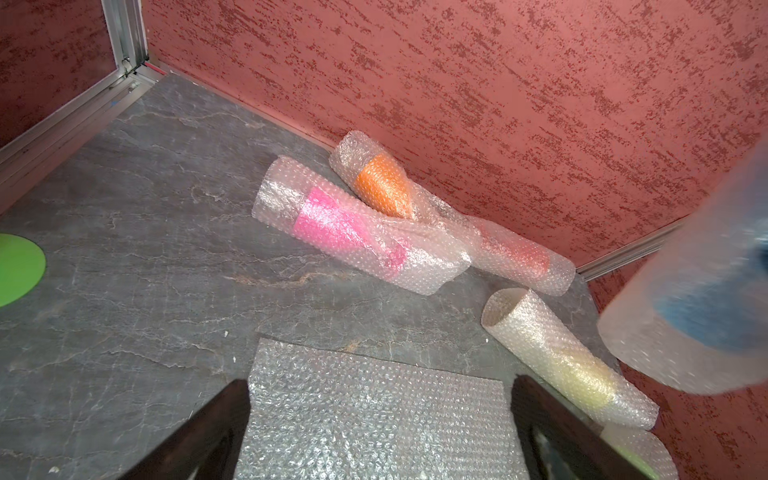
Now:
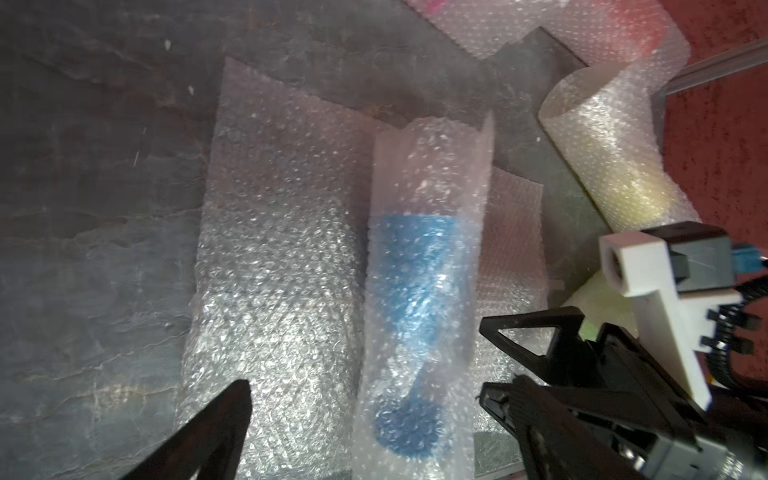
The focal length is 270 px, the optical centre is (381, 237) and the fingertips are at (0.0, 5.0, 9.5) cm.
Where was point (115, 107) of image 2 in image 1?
[186, 381]
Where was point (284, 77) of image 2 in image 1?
[294, 337]
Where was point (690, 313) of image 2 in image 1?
out of view
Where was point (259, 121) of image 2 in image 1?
[275, 375]
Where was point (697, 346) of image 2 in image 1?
out of view
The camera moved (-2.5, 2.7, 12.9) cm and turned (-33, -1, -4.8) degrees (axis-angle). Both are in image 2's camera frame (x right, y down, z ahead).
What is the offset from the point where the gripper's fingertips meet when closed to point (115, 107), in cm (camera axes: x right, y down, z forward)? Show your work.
Same point in image 1: (186, 381)
Lens distortion: small
Without the rotation = (186, 381) rotated by (33, 1, 4.8) degrees = (208, 199)
Disparity in x = 208 - 115 = 93 px
Pixels from centre = 208 - 381 = -173 px
Depth = (focal length × move right - pixels from centre × move ahead) / disparity = (270 × (-2.5) - (-173) × 12.9) / 93 = (-675 - (-2231.7)) / 93 = 1556.7 / 93 = 16.7 cm
Right of the camera ≈ -16.5 cm
Down from the camera ≈ -7.6 cm
Offset = (right, down, depth) - fingertips = (-16.5, -7.6, 16.7) - (0.0, 5.0, 9.5) = (-16.5, -12.6, 7.2) cm
Would closing now pinch that exact spot? no
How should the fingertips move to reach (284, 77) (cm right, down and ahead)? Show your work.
Same point in image 1: (294, 337)
Lens distortion: small, but non-square pixels can throw off triangulation
Depth ≈ 22.0 cm
Right of the camera ≈ -7.9 cm
Down from the camera ≈ -12.3 cm
Offset = (right, down, depth) - fingertips = (-7.9, -12.3, 22.0) - (0.0, 5.0, 9.5) = (-7.9, -17.3, 12.5) cm
Would closing now pinch that exact spot? no
